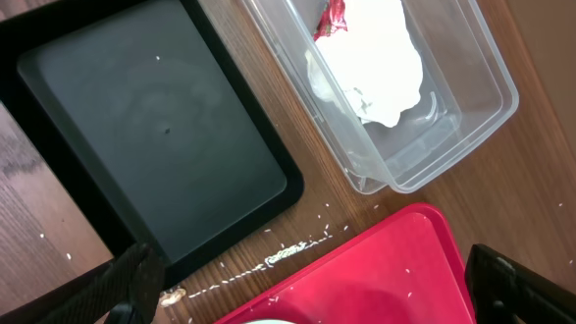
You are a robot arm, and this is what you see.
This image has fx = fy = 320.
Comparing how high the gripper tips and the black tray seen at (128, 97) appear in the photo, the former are lower.
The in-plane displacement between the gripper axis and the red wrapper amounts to 2.0 cm to the right and 4.0 cm up.
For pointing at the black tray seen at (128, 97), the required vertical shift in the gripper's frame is down.
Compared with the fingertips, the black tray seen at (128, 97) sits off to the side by 18.9 cm to the left.
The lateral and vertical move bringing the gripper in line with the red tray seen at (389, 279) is 9.6 cm to the right and 25.8 cm down.
